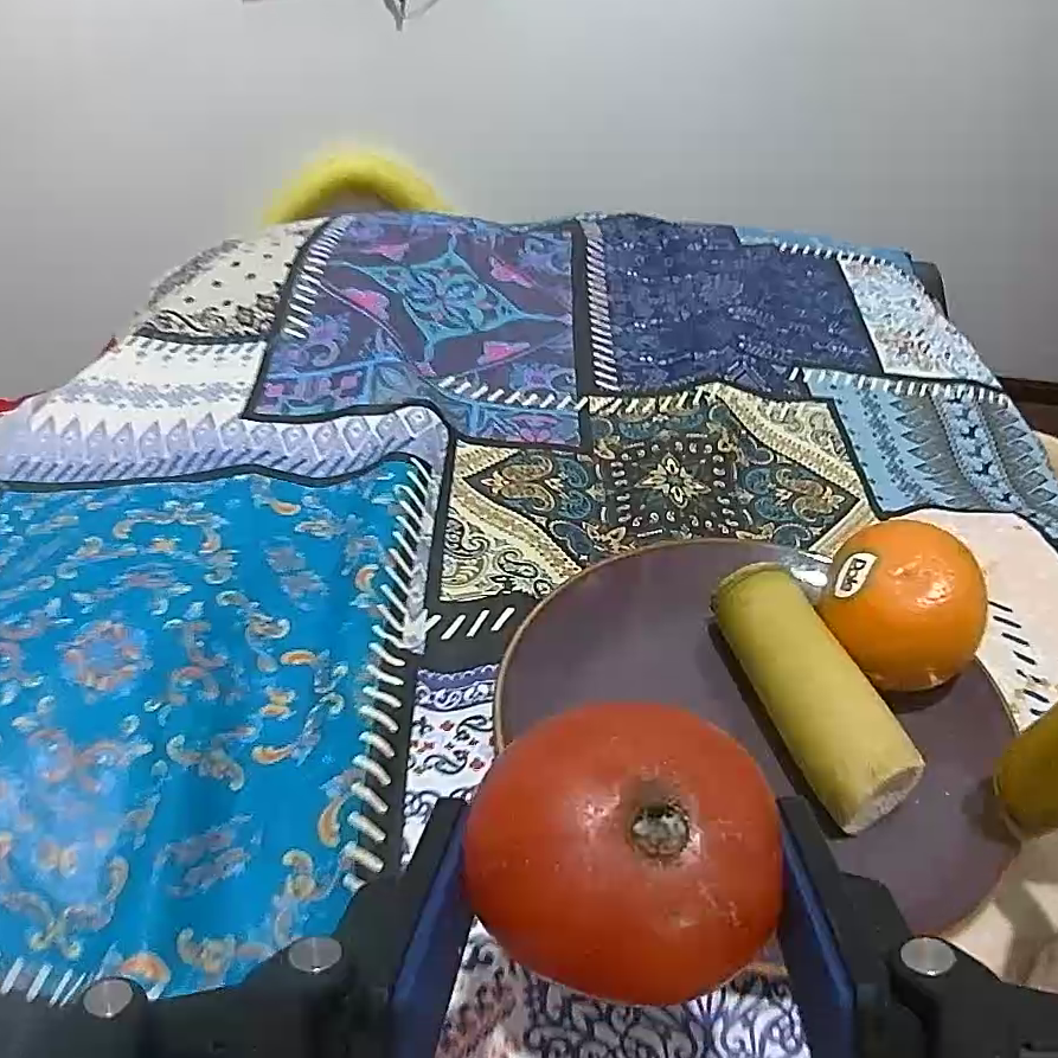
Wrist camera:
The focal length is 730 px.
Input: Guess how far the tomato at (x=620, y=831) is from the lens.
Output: 95 mm.
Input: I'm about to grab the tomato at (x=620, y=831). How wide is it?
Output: 46 mm.
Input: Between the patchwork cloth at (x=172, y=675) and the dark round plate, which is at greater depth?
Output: The dark round plate.
